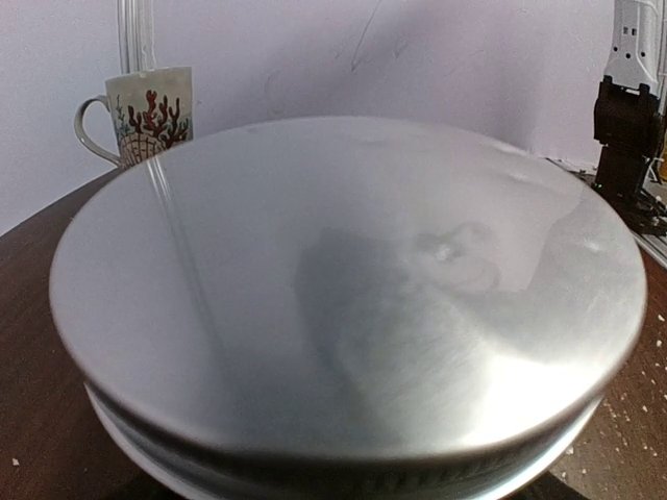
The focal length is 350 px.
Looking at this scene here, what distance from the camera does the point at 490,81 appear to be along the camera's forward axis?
1.646 feet

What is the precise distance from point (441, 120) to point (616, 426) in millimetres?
534

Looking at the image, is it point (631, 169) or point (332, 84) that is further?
point (332, 84)

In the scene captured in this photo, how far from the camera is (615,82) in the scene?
0.279 metres

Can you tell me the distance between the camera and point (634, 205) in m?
0.336

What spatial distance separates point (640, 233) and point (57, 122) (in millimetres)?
765

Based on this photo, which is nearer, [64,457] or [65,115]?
[64,457]

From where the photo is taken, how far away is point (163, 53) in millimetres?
519

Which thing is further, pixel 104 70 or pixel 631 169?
pixel 104 70

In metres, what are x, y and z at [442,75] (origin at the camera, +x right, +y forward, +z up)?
(0.164, 0.507, 0.304)

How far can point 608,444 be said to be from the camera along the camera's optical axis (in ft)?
0.342

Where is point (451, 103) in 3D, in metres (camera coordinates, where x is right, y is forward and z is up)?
(0.183, 0.529, 0.263)

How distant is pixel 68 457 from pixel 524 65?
70.1 cm

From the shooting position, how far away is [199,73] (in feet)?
1.760

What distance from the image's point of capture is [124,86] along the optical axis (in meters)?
0.254

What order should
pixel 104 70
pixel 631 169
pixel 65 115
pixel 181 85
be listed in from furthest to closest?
pixel 104 70
pixel 65 115
pixel 631 169
pixel 181 85

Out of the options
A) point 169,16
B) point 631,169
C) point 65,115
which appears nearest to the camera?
point 631,169

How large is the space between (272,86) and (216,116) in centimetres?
11.9

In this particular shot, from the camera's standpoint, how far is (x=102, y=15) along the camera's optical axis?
1.313 ft

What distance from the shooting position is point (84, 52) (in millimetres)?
389

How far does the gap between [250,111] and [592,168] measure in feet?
2.073

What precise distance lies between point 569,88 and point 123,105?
2.191ft

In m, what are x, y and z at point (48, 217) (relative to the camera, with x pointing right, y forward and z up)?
(-0.356, 0.321, 0.053)
